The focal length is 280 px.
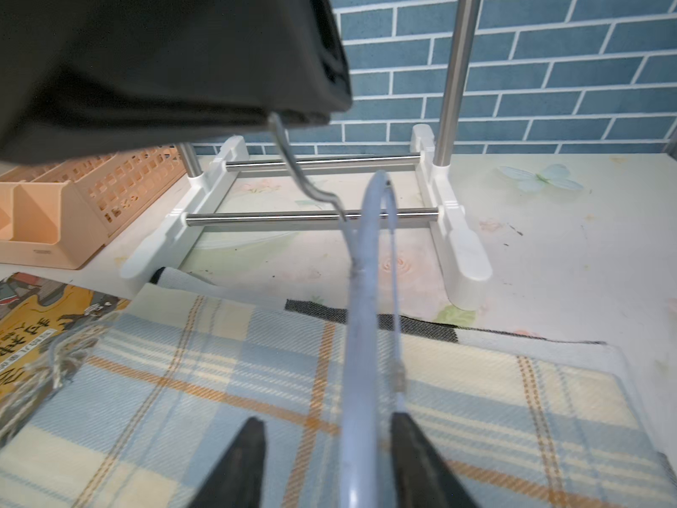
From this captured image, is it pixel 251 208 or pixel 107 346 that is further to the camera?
pixel 251 208

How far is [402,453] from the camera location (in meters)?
0.075

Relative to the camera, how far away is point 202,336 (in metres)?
0.262

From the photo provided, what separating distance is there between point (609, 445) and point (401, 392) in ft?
0.422

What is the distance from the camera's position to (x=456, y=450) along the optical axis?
191mm

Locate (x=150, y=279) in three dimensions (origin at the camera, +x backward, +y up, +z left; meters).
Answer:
(-0.318, -0.028, 0.220)

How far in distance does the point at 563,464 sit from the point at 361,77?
568 millimetres

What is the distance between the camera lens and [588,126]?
547 millimetres

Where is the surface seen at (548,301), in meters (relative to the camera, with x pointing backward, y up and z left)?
(-0.313, -0.047, -0.218)

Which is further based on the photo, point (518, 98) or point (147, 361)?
point (518, 98)

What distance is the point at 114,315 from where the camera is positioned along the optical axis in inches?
10.95

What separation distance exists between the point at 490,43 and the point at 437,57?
79 millimetres

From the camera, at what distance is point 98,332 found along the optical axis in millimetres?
264

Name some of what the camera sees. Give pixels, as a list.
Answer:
- bent wire hook [296, 172]

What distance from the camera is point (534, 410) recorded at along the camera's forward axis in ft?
0.671

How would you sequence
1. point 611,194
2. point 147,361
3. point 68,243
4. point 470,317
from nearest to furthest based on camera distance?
point 147,361 < point 470,317 < point 68,243 < point 611,194

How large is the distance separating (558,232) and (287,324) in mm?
370

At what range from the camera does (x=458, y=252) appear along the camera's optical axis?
30.9 centimetres
